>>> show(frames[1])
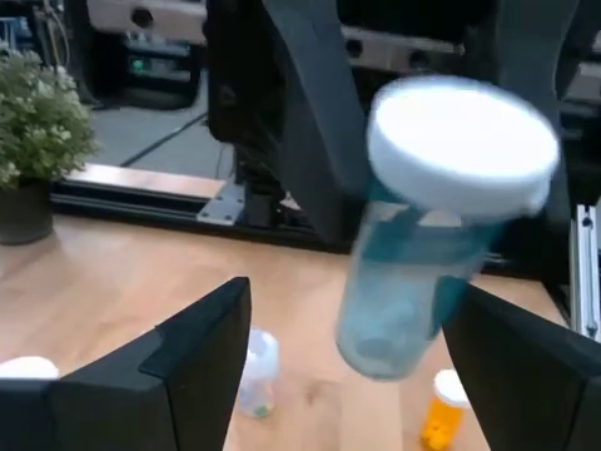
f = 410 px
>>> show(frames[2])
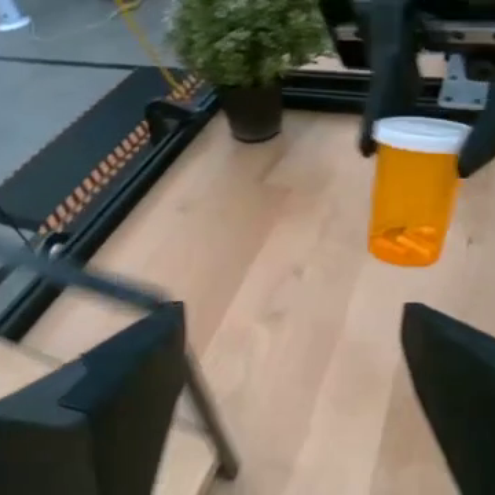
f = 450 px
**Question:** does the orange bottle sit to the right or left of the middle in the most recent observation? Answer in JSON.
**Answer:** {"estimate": "right"}

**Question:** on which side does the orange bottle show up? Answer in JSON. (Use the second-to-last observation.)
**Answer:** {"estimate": "right"}

